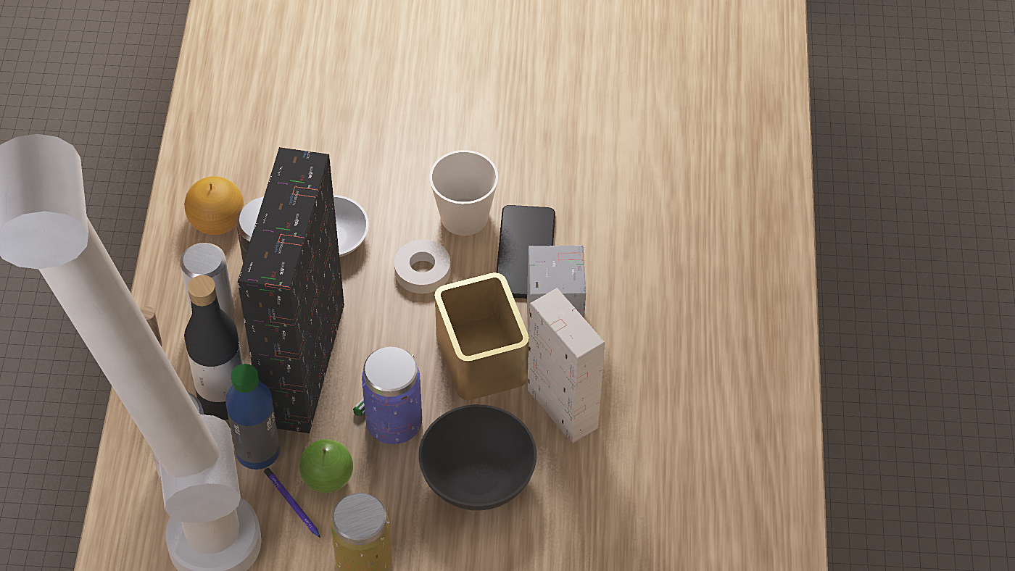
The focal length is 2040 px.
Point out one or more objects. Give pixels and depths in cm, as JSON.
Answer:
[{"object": "box", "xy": [565, 364], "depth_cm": 229.4}]

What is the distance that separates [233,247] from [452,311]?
30.6 centimetres

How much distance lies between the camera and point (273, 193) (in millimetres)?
2240

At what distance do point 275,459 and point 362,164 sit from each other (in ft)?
1.488

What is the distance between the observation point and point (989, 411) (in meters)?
3.190

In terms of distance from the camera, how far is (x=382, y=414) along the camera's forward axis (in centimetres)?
233.9

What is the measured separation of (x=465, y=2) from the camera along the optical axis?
2812mm

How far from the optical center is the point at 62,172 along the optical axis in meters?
1.759

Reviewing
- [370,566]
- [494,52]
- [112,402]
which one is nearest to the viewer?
[370,566]

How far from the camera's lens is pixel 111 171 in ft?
11.343

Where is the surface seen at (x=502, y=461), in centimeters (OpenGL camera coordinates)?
(-0.5, -20.5, -237.9)

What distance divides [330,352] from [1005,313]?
4.317 ft

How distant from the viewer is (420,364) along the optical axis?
246.3cm

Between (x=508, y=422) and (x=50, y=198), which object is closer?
(x=50, y=198)

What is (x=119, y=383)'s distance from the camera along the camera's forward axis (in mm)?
1976

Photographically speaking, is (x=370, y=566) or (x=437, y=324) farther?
(x=437, y=324)

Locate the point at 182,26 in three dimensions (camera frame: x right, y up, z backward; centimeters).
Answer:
(-58.3, 46.4, -365.2)

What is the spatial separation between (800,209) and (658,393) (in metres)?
0.341
